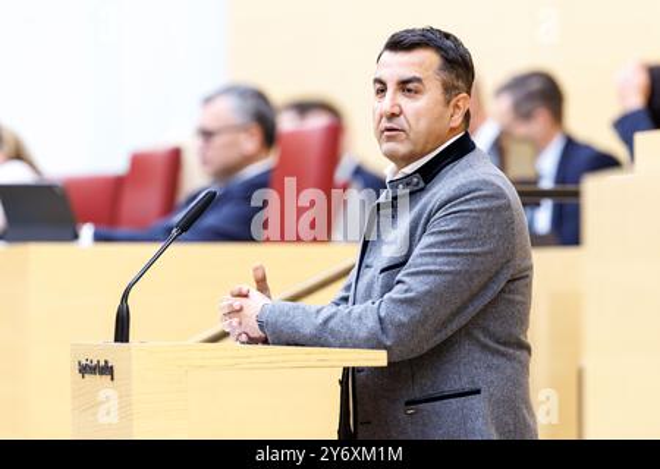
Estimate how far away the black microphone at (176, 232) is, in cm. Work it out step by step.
Opposite edges: (205, 190), (113, 341)
Physical size parallel to the image plane ≈ 31.4 cm
Apparent size = √((205 - 113)² + (341 - 190)²) = 177 px
Focal length ≈ 2820 px
Depth = focal length · physical size / apparent size = 2820 · 31.4 / 177 = 500.3 cm
